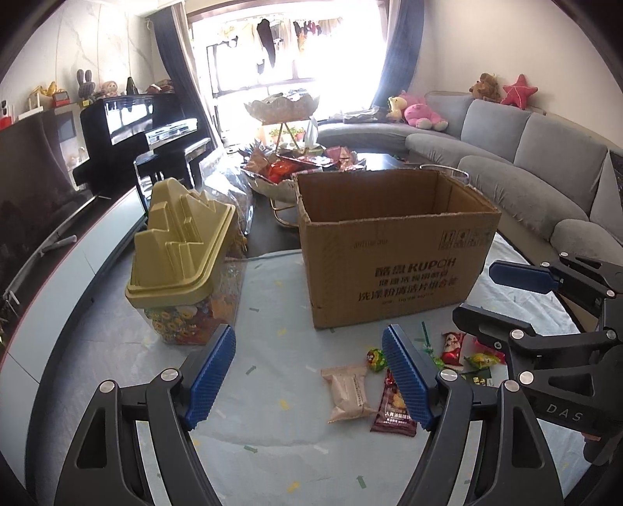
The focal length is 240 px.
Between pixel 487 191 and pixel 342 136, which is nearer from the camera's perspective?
pixel 487 191

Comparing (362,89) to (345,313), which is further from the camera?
(362,89)

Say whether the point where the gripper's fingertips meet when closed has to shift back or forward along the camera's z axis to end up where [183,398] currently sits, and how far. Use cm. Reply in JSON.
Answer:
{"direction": "back", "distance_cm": 6.7}

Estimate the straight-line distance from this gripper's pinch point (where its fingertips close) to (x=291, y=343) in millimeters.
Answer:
164

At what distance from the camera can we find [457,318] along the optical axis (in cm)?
12.3

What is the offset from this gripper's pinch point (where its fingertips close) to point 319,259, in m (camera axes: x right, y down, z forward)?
(0.011, -0.040, 0.088)

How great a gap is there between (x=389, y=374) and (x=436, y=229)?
0.505 ft

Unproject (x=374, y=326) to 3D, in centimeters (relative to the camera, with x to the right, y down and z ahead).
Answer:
(8.4, 7.9, 28.9)

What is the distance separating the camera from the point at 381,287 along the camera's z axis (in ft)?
0.823

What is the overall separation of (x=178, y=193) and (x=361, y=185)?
248mm

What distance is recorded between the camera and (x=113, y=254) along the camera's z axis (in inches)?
39.48

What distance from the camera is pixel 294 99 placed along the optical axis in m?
0.432

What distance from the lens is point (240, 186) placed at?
1.821ft

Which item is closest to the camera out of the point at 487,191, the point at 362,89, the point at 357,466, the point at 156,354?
the point at 357,466

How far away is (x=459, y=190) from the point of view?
11.08 inches

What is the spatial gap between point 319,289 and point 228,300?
0.431ft

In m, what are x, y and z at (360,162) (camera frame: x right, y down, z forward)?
(0.115, -0.226, 0.490)

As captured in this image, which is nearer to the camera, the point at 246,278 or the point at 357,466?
the point at 357,466

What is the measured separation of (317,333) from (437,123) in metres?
2.308

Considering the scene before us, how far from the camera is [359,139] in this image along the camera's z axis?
1664mm

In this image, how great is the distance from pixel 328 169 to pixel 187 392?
0.521 meters

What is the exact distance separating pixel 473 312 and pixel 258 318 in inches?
10.40

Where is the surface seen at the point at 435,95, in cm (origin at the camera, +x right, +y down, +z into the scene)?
(139.7, -185.7, 186.8)

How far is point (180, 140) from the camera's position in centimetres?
178.2

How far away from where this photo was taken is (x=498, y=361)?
20.2cm

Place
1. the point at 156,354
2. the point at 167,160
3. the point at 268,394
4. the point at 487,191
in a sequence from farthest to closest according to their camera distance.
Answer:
the point at 167,160, the point at 487,191, the point at 156,354, the point at 268,394

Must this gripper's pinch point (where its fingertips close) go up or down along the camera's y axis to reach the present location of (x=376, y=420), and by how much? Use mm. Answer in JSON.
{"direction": "down", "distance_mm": 115}
